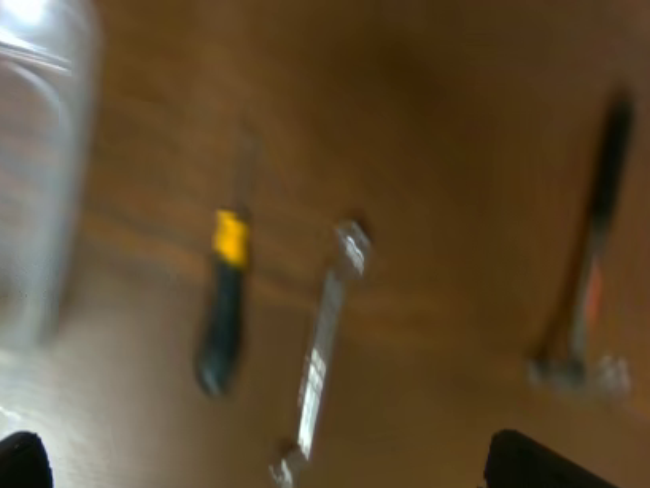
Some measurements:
Query: Measuring distance in pixels from the image's bottom edge, which of the screwdriver located at (221, 342) or the thin metal wrench located at (352, 239) is farther?
[1] the thin metal wrench
[2] the screwdriver
Result: 1
Query: With only rightward moves allowed in the camera's view, which of the thin metal wrench located at (352, 239) or the screwdriver located at (221, 342) should be moved to close the gap between them?
[1] the screwdriver
[2] the thin metal wrench
Result: 1
Query: Gripper's trailing side when heading for the thin metal wrench located at (352, 239), camera view: right or left?
[1] left
[2] right
Result: 1
